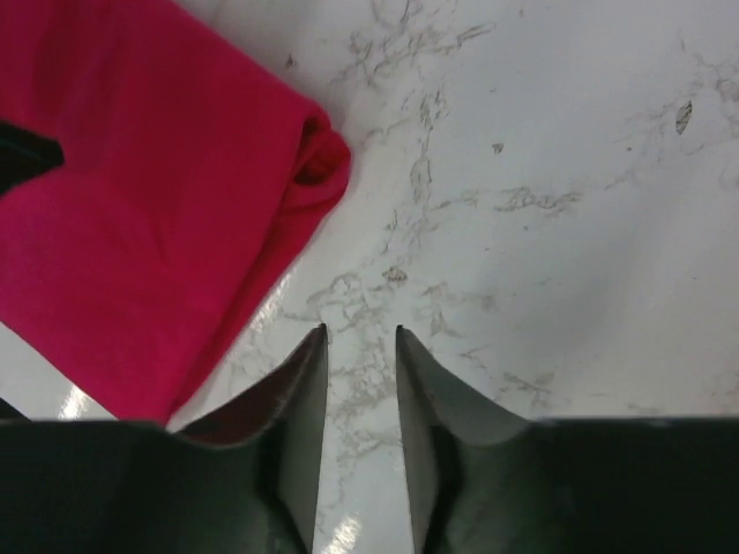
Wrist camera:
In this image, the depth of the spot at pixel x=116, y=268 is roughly 25.5 centimetres.
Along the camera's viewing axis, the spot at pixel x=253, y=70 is 20.9 centimetres out.
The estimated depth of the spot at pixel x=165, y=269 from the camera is 24.9 centimetres.
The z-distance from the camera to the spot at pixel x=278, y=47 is 24.2 centimetres.
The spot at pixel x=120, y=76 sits 23.1 centimetres from the camera.
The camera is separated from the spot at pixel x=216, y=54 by 21.4 centimetres.
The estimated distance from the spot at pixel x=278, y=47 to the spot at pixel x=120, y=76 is 8.3 centimetres.
